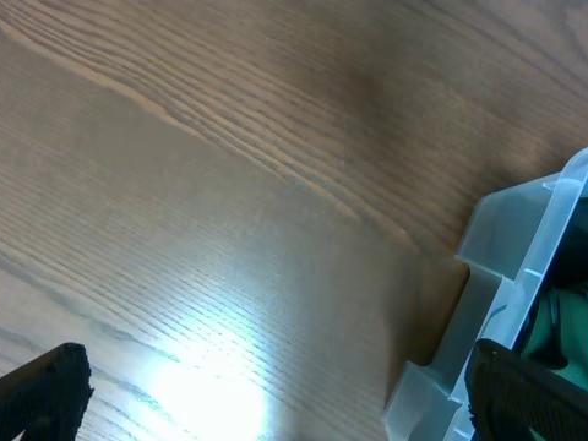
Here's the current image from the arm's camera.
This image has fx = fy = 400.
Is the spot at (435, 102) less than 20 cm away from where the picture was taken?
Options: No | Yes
No
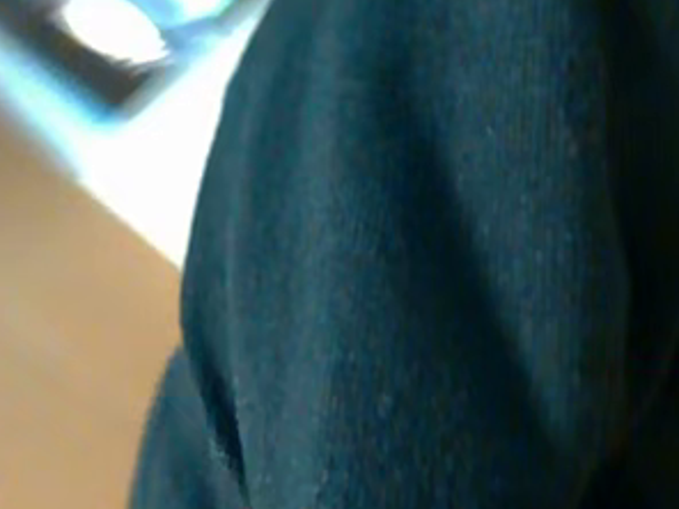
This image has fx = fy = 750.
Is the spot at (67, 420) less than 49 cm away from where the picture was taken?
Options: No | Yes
No
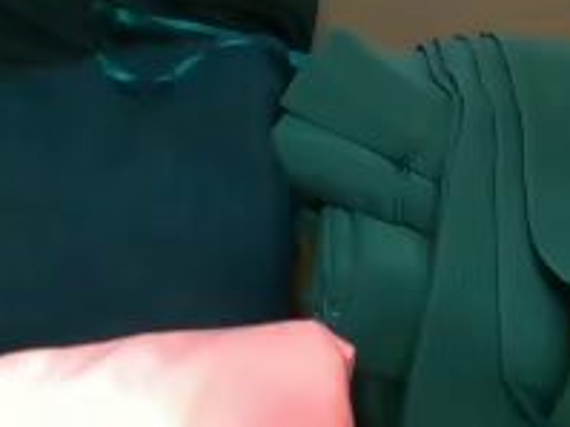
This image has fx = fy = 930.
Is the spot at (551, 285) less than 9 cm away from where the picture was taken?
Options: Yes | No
No
